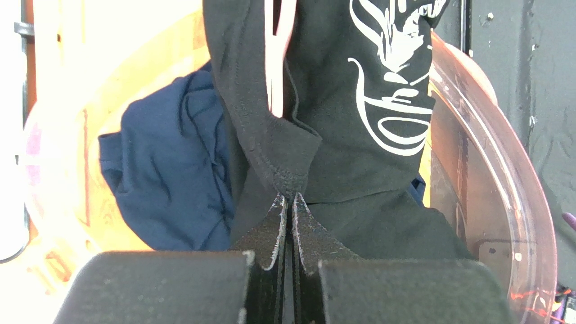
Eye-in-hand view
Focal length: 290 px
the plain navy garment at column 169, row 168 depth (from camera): 30.3 cm
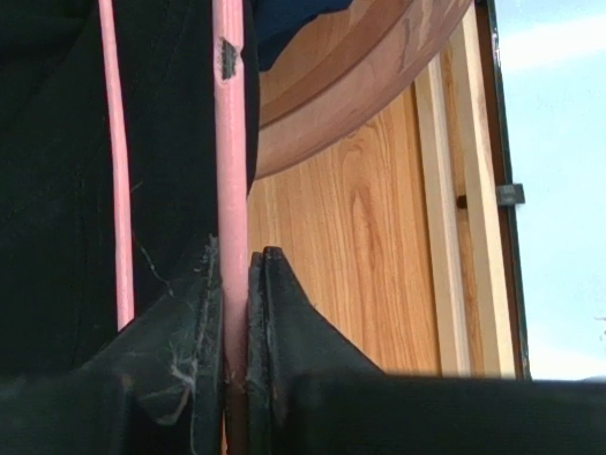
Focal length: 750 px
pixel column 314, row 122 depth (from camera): 31.1 cm
